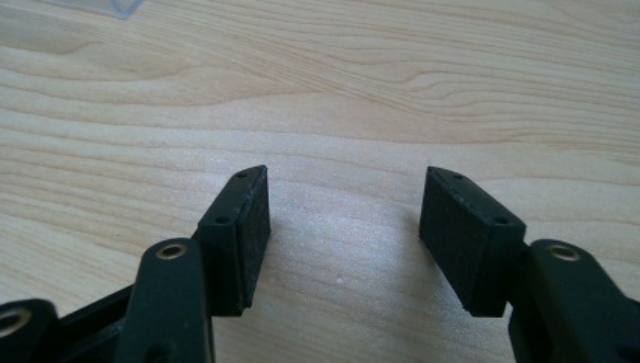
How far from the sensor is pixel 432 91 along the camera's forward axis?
14.2 centimetres

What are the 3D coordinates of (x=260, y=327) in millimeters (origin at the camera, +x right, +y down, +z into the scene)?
(-17, 43, 97)

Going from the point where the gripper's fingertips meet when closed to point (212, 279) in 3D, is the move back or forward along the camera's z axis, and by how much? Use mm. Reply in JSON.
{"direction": "back", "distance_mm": 44}

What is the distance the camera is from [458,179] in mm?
87

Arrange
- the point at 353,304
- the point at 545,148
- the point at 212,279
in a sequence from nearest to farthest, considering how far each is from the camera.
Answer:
the point at 212,279
the point at 353,304
the point at 545,148

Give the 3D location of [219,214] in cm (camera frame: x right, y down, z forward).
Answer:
(-2.1, 0.7, 6.9)

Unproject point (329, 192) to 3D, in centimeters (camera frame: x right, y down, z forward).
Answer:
(0.4, 0.4, 11.8)

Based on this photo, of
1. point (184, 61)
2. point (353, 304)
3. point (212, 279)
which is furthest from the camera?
point (184, 61)

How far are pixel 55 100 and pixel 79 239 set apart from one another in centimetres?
6.8

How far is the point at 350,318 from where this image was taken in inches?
3.86

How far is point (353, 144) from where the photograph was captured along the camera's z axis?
0.13 meters

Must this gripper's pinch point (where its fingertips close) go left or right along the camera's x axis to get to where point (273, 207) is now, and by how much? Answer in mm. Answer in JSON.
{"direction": "left", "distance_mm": 25}

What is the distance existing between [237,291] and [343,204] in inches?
2.19

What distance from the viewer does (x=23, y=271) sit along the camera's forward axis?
0.10 m

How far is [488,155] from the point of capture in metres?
0.13

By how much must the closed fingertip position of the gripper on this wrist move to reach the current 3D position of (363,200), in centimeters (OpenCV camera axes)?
(0.7, 0.0, 0.5)

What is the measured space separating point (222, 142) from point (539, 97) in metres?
0.14

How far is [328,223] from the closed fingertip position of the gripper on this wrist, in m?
0.01

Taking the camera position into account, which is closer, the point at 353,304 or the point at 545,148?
the point at 353,304

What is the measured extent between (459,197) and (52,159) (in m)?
0.14

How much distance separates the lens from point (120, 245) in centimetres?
10.8

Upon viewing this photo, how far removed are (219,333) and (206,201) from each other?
4.4 centimetres

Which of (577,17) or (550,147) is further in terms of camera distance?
(577,17)

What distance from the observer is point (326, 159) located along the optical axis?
0.410 feet

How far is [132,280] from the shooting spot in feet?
0.34

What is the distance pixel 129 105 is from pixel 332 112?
85 mm

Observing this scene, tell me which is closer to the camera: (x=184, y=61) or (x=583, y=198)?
(x=583, y=198)
